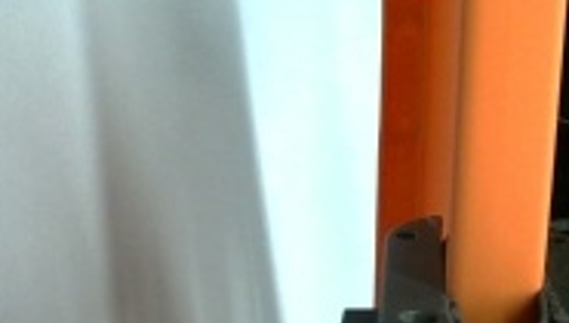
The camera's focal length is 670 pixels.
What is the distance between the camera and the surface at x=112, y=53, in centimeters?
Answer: Estimated at 16.2 cm.
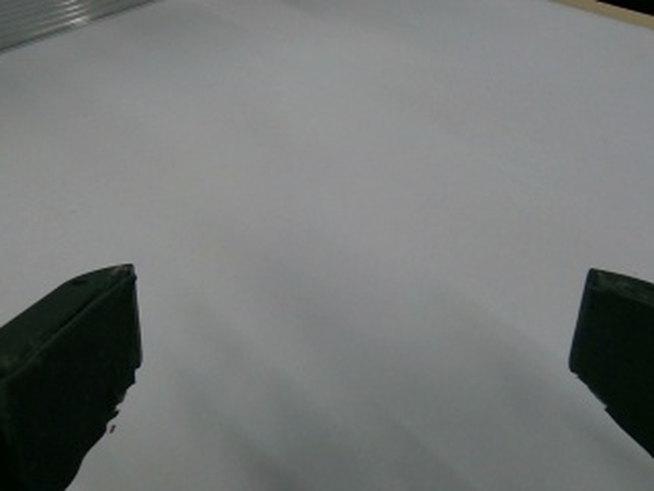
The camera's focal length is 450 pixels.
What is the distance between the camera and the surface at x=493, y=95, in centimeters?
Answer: Estimated at 25.3 cm.
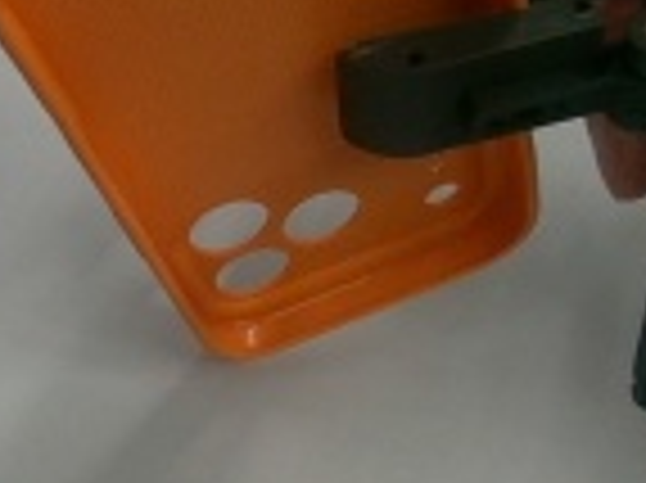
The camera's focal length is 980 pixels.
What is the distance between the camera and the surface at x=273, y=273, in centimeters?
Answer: Estimated at 21.2 cm.
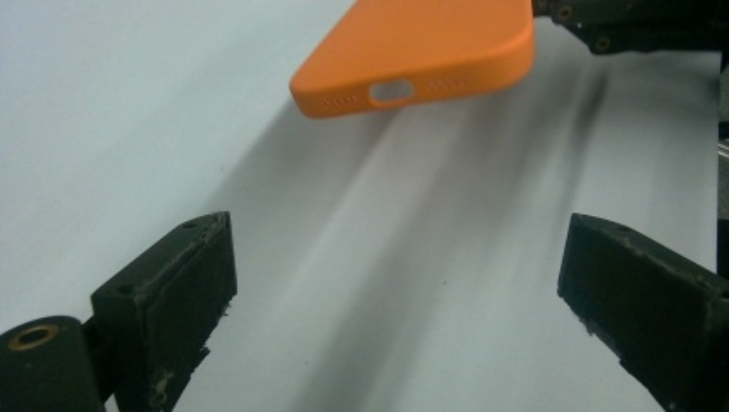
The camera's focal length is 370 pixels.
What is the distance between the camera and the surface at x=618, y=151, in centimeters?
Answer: Estimated at 23.2 cm.
